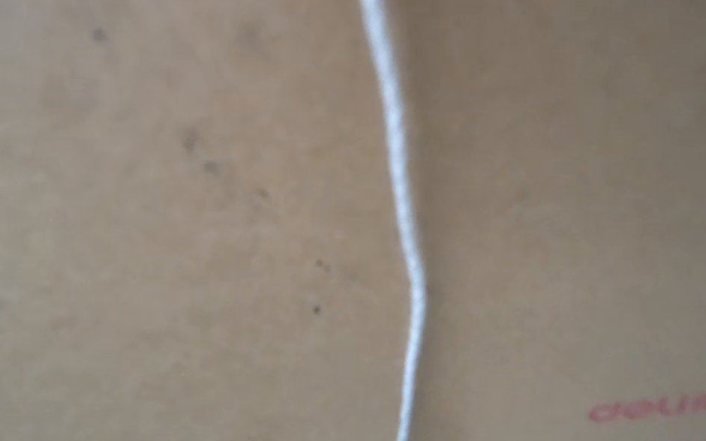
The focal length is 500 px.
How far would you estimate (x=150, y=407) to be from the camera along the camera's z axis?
0.08 m

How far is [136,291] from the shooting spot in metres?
0.06

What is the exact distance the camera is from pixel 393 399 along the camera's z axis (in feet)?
0.27

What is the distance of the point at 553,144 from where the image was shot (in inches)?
1.89

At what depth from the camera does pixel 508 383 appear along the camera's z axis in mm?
79

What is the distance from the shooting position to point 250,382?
7.8 centimetres

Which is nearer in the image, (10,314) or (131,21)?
(131,21)

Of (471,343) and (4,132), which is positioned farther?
(471,343)

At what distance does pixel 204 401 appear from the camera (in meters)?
0.08

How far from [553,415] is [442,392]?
0.83 inches

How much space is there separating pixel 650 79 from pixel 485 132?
0.048 feet

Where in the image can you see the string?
[391,127]

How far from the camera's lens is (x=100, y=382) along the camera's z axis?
0.250 ft

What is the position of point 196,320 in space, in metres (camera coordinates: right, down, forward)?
(-0.021, 0.012, 0.067)

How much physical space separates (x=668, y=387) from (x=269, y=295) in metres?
0.07

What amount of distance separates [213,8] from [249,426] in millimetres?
68

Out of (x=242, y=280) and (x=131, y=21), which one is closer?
(x=131, y=21)

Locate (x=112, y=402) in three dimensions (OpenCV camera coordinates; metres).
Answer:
(-0.038, 0.027, 0.080)
